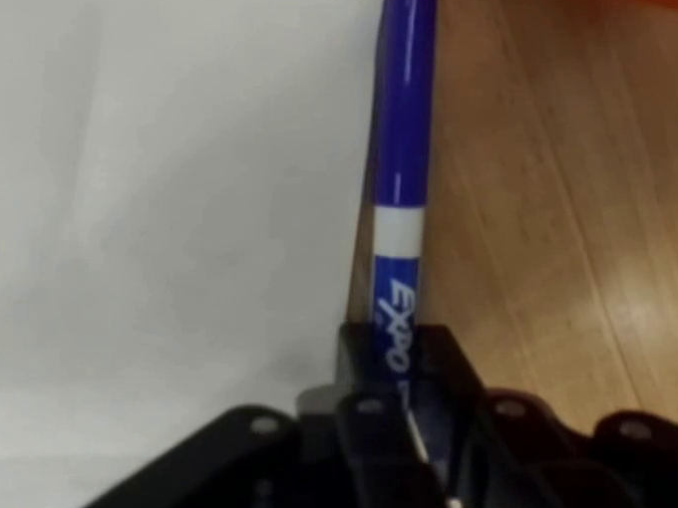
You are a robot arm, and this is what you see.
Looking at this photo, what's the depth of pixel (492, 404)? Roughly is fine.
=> 0.13m
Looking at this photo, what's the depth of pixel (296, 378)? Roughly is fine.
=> 0.17m
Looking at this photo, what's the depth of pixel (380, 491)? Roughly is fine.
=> 0.10m
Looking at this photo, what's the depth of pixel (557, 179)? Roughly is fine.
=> 0.19m
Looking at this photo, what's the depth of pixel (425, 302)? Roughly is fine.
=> 0.18m
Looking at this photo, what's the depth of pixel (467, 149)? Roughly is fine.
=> 0.18m
